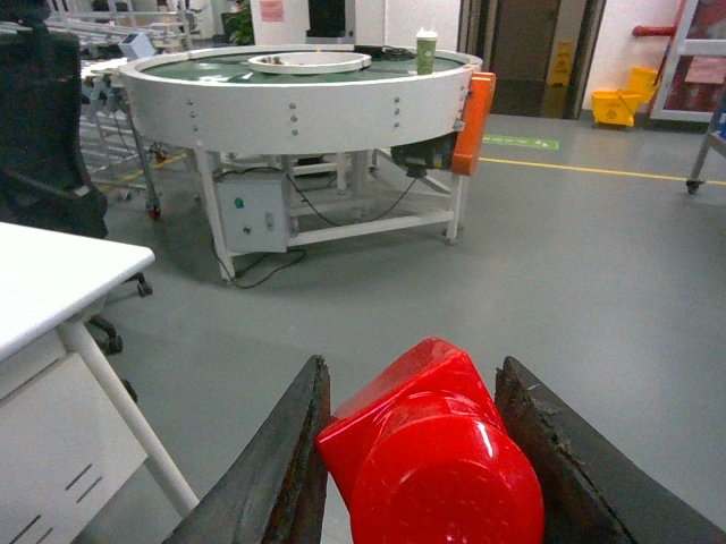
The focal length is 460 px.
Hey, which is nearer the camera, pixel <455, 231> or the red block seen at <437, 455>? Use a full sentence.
In the comparison between pixel <455, 231> and the red block seen at <437, 455>, the closer to the camera is the red block seen at <437, 455>.
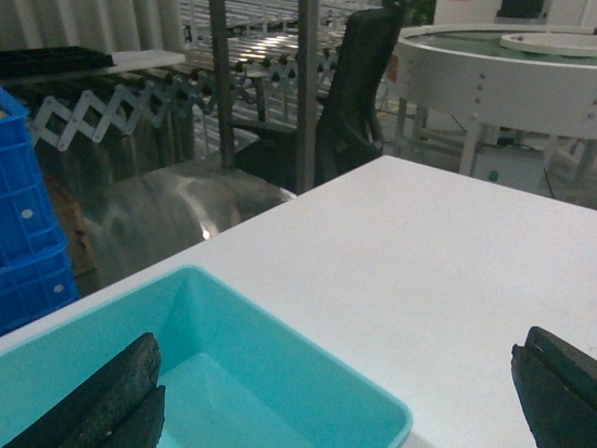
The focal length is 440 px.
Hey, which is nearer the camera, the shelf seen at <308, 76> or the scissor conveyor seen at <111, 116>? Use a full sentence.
In the comparison between the shelf seen at <308, 76> and the scissor conveyor seen at <111, 116>, the closer to the camera is the shelf.
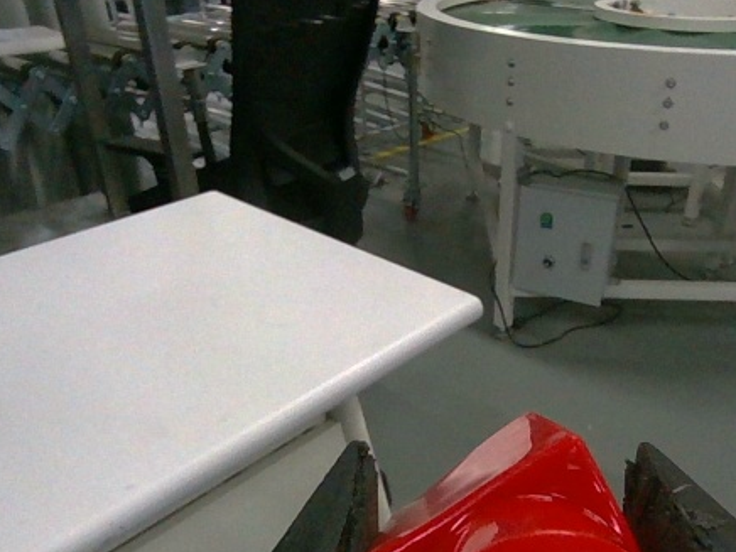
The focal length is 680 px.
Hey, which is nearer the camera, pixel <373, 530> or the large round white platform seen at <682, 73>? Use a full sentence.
In the comparison between pixel <373, 530> and the large round white platform seen at <682, 73>, the closer to the camera is pixel <373, 530>.
